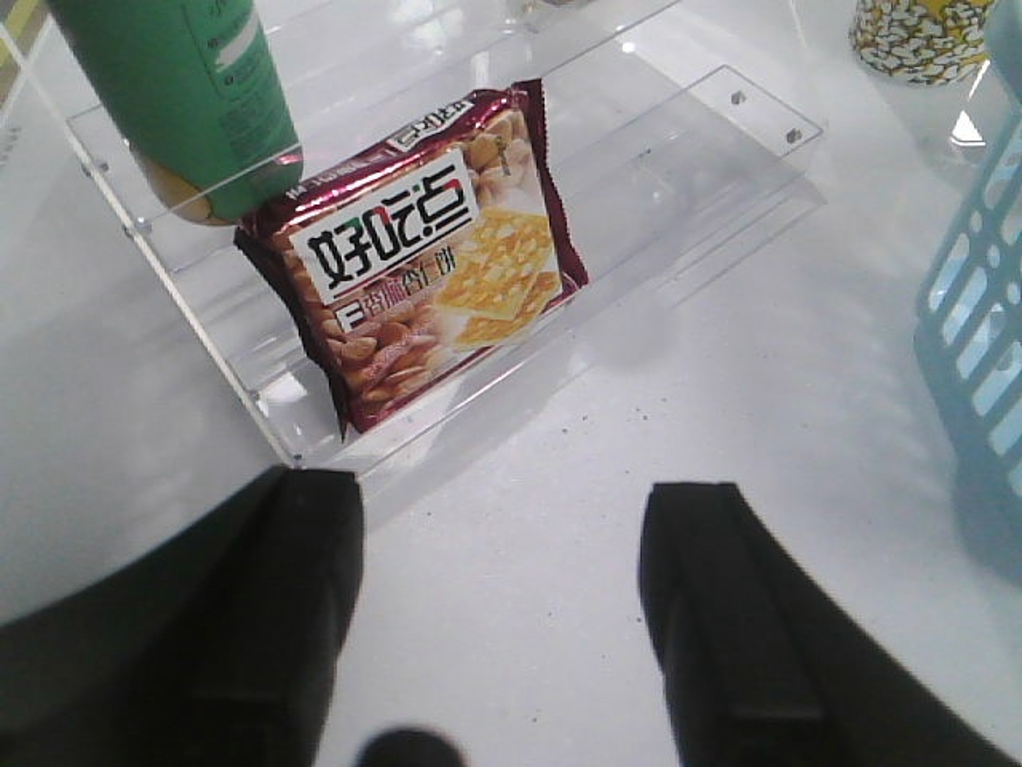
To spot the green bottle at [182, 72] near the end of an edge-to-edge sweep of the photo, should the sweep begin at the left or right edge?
right
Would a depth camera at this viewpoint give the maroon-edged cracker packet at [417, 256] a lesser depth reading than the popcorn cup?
yes
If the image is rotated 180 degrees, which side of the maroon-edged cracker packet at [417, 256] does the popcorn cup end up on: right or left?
left
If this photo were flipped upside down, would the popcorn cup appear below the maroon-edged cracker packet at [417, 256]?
yes
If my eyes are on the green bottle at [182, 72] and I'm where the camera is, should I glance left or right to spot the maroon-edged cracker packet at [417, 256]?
right
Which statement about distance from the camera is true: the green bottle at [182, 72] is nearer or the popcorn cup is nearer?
the green bottle is nearer
